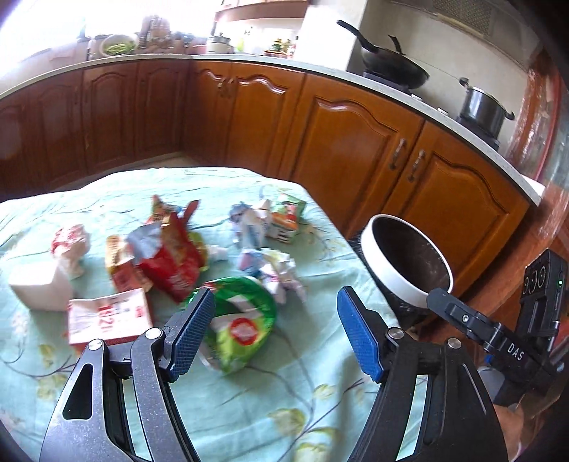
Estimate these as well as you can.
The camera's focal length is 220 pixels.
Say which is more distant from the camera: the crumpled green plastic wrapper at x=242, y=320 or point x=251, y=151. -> point x=251, y=151
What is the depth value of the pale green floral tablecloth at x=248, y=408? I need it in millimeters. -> about 142 mm
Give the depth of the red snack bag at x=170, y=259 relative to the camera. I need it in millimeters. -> about 168 mm
